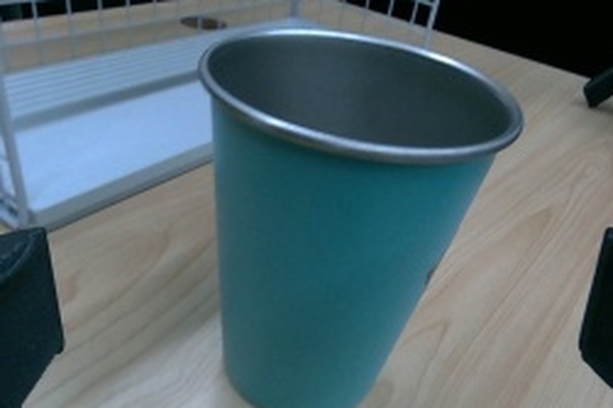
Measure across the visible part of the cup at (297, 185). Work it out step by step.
True size ≈ 10.6 cm
Endpoints: (220, 318), (383, 40)
Apparent size = √((383 - 220)² + (318 - 40)²) = 322 px
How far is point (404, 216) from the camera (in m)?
0.128
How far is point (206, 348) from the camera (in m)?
0.208
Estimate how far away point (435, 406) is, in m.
0.200
